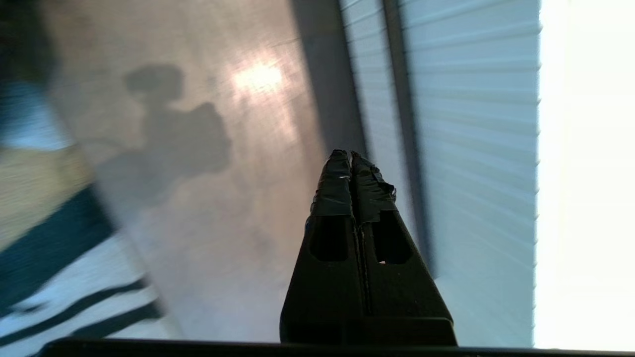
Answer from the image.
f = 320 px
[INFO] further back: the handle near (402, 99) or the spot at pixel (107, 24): spot at pixel (107, 24)
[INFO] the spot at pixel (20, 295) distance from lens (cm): 54
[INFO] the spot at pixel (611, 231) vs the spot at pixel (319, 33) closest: spot at pixel (611, 231)
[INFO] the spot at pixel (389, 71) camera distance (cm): 36
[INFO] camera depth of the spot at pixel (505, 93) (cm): 24
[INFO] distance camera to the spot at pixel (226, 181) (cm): 59
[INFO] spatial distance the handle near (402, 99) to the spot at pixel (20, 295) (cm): 68
